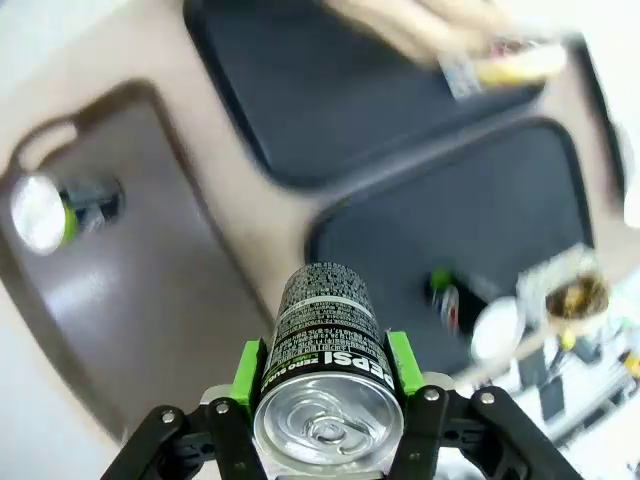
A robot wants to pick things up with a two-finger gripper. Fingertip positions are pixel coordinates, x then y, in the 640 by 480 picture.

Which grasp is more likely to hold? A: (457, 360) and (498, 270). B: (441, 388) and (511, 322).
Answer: A

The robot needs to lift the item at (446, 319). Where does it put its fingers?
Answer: [[454, 351], [510, 285]]

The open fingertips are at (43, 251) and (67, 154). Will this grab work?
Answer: Yes

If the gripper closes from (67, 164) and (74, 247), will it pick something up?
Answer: Yes

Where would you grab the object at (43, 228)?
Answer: [[50, 161], [69, 253]]

